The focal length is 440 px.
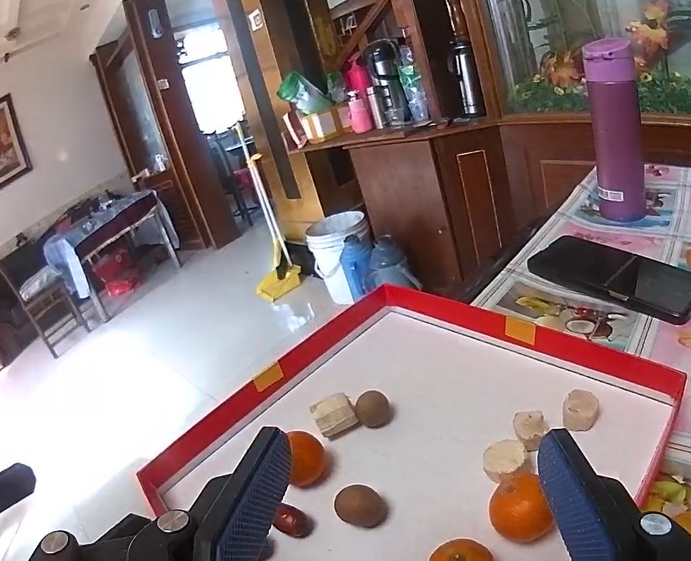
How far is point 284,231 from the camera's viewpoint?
2545 mm

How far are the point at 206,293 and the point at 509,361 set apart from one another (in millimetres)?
2806

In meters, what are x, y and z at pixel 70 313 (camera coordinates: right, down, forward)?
(-2.409, 0.222, 3.276)

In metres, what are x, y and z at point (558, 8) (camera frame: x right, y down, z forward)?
(0.644, -0.912, 1.108)

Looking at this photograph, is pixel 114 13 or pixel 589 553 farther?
pixel 114 13

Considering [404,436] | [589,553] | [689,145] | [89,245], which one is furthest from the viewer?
[89,245]

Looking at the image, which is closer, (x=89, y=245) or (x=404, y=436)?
(x=404, y=436)

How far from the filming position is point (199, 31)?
3748 mm

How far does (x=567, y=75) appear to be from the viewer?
3.920ft

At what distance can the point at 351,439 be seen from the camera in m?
0.276

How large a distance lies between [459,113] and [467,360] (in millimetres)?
1494

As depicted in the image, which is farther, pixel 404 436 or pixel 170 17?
pixel 170 17

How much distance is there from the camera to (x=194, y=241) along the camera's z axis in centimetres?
392.3

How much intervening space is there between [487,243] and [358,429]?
57.70 inches

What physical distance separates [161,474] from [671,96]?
58.54 inches

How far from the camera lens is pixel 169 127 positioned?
3.337m

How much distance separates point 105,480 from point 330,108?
6.190 feet

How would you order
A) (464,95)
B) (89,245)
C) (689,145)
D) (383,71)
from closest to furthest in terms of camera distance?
(689,145)
(464,95)
(383,71)
(89,245)

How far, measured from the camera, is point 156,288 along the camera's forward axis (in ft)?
10.998

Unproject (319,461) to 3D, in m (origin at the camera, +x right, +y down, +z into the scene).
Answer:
(-0.017, 0.107, 0.246)

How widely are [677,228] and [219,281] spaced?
9.459 ft

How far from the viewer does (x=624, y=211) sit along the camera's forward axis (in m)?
0.451

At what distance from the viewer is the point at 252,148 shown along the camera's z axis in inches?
95.29
